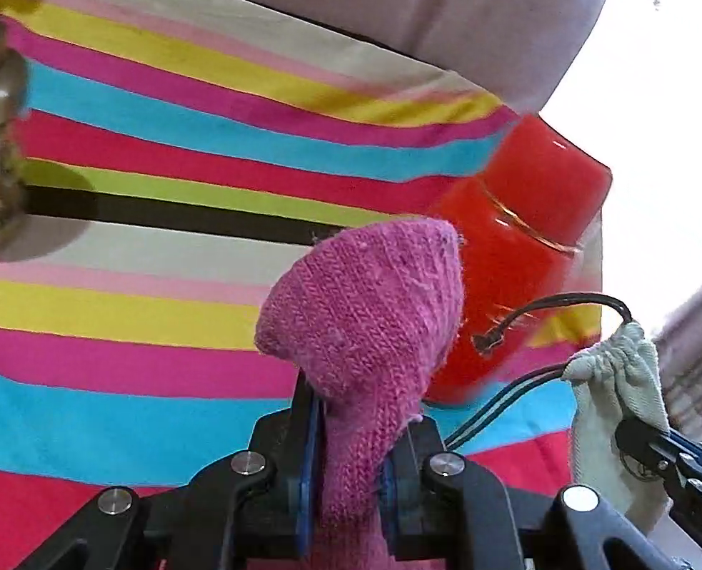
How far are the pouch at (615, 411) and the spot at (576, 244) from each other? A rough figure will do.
144mm
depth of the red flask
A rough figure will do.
282mm
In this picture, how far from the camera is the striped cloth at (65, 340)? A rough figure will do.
267mm
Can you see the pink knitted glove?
Yes
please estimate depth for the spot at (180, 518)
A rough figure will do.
63mm
